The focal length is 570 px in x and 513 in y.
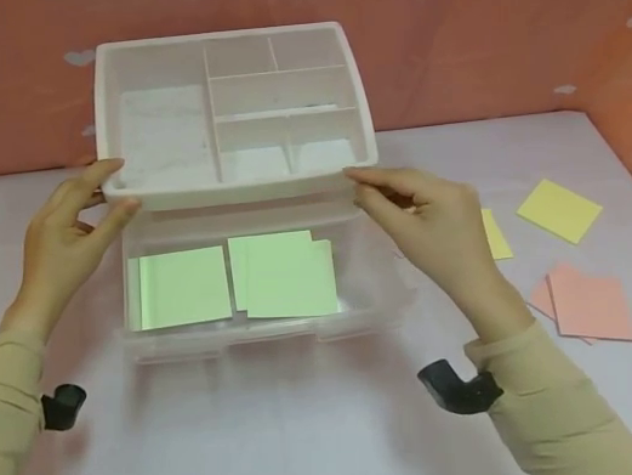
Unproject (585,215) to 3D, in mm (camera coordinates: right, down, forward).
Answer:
(323, -34, 743)

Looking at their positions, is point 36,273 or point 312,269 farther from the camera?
point 312,269

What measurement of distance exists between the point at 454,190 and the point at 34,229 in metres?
0.326

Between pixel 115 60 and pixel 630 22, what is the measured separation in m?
0.560

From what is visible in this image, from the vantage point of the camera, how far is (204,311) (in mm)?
494

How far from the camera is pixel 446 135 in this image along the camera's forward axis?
0.816 metres

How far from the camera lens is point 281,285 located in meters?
0.510

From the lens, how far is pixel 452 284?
1.367 feet

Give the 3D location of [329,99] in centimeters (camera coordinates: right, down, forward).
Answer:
(1.3, -15.0, 55.4)

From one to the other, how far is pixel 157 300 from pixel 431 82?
45.3cm

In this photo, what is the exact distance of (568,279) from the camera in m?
0.695

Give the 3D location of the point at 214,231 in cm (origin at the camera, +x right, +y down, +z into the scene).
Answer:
(-9.4, -0.6, 52.3)

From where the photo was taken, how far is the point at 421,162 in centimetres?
78.0

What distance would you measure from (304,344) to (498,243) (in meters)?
0.265

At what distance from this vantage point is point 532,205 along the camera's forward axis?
748mm

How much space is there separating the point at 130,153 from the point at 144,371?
253 mm

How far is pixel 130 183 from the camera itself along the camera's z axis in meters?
0.492

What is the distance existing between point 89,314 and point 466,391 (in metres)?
0.411

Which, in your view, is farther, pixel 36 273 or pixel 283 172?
pixel 283 172

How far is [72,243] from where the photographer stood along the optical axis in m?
0.439

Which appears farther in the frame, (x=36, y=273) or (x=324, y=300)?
(x=324, y=300)
